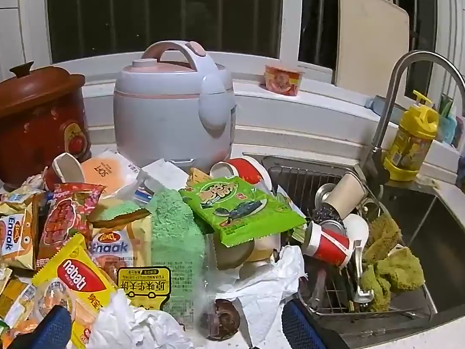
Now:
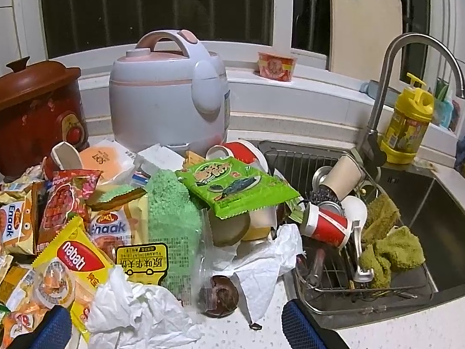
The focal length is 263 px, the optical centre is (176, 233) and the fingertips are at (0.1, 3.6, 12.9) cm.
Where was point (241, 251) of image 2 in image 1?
[243, 273]
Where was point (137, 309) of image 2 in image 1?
[139, 334]
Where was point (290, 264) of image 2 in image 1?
[292, 288]
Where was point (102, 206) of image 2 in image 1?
[104, 223]
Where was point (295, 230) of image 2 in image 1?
[298, 252]
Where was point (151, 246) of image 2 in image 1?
[153, 269]
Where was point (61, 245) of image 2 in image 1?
[62, 263]
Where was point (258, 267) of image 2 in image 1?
[261, 291]
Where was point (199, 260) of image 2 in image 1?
[202, 284]
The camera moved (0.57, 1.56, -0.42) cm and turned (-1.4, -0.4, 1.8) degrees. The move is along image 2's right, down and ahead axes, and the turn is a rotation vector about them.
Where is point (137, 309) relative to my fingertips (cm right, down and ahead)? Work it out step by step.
Match in image 1: (139, 334)
Lens distortion: too large to triangulate
Estimated depth ≈ 20.8 cm
Right of the camera ≈ -3.2 cm
Down from the camera ≈ 6.3 cm
From the fingertips = (right, down, depth) − fingertips = (-3.2, 6.3, 20.8) − (0.1, 3.6, 12.9) = (-3.3, 2.7, 7.9) cm
Would the fingertips close on that exact spot? no
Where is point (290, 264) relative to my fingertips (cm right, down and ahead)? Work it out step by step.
Match in image 1: (292, 288)
Lens distortion: too large to triangulate
Estimated depth ≈ 26.1 cm
Right of the camera ≈ 12.2 cm
Down from the camera ≈ 3.3 cm
From the fingertips = (right, down, depth) − fingertips = (12.2, 3.3, 26.1) − (0.1, 3.6, 12.9) = (12.1, -0.3, 13.2) cm
Would the fingertips close on that exact spot? no
